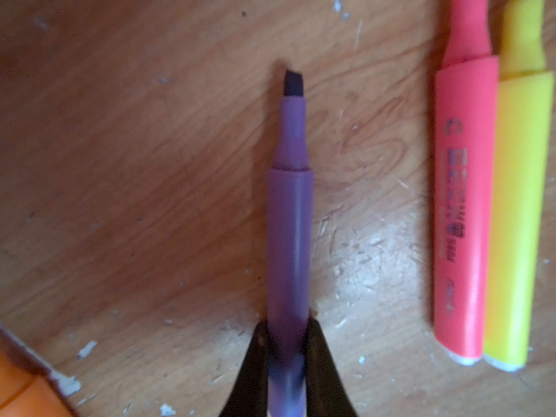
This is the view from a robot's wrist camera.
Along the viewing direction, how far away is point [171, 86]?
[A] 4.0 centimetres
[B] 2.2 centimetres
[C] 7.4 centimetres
C

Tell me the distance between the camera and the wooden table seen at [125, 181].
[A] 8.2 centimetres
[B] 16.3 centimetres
A

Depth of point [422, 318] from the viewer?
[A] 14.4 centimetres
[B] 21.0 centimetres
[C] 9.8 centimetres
C

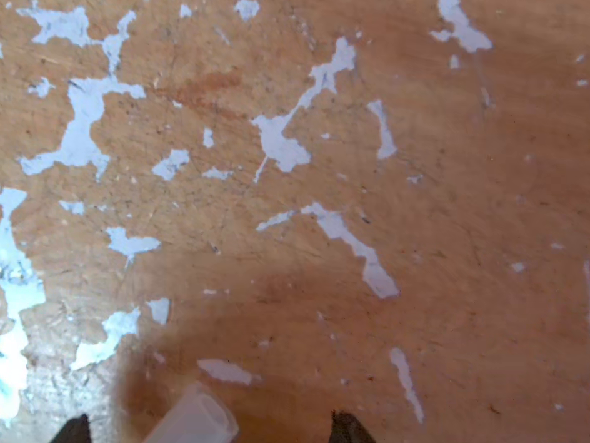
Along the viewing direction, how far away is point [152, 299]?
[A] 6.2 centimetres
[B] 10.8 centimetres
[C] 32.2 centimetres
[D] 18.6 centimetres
B

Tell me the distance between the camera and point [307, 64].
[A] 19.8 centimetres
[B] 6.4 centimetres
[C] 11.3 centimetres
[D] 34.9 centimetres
C

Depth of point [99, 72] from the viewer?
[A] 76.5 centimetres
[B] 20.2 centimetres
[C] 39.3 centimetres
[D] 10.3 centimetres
D

